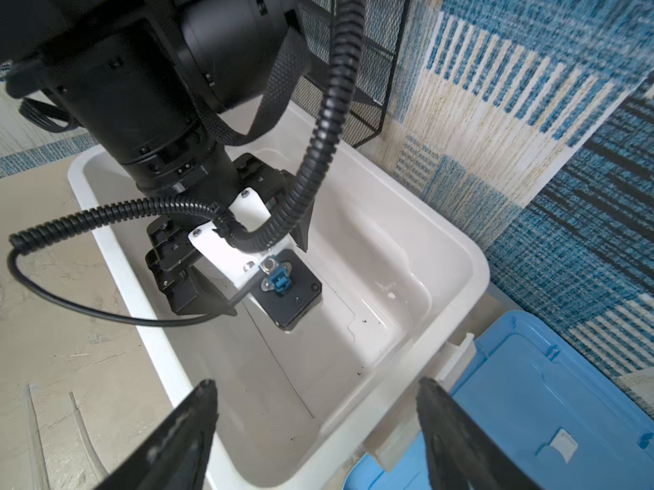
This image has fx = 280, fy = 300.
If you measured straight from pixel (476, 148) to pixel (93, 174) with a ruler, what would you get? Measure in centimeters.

Looks like 44.9 cm.

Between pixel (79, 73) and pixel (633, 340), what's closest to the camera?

Looks like pixel (79, 73).

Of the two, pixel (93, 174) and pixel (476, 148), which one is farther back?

Pixel (476, 148) is farther.

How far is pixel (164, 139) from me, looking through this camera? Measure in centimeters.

14.7 cm or so.

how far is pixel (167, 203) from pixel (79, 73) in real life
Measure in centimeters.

Around 6.6 cm, point to point.

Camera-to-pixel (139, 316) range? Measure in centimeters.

It's about 17.9 cm away.

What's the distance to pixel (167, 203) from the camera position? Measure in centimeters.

I'd say 15.9 cm.

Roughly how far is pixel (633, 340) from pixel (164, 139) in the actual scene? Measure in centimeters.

I'd say 51.9 cm.

